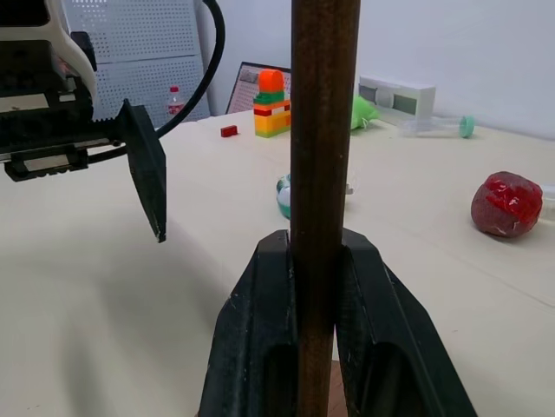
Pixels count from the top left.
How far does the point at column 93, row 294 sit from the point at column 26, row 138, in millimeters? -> 148 mm
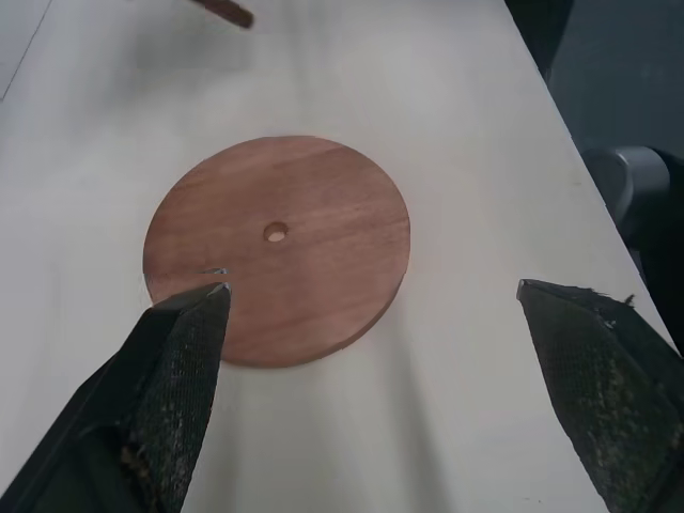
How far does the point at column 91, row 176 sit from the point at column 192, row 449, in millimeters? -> 249 mm
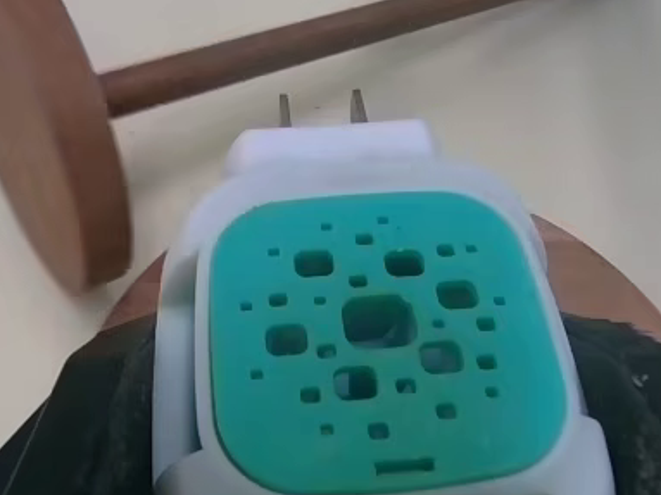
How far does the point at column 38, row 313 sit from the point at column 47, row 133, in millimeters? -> 68 mm
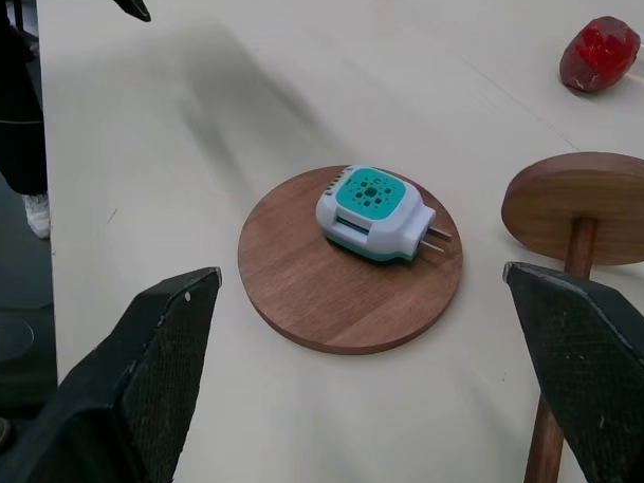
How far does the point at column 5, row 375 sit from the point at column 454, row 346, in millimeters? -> 374 mm
